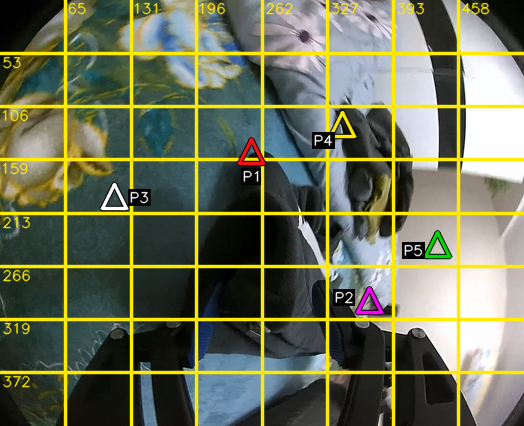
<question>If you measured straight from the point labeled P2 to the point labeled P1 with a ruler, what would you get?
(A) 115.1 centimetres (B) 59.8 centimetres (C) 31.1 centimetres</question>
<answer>(A) 115.1 centimetres</answer>
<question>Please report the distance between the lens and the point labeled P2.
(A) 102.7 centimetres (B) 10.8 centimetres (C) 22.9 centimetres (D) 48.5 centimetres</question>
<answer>(A) 102.7 centimetres</answer>
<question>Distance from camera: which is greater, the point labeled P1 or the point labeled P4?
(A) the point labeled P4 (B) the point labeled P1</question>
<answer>(A) the point labeled P4</answer>
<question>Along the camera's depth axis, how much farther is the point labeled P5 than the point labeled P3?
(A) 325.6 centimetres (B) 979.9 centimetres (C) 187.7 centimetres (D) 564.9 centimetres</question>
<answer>(C) 187.7 centimetres</answer>
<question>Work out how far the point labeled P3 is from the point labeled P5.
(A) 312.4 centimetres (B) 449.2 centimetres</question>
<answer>(A) 312.4 centimetres</answer>
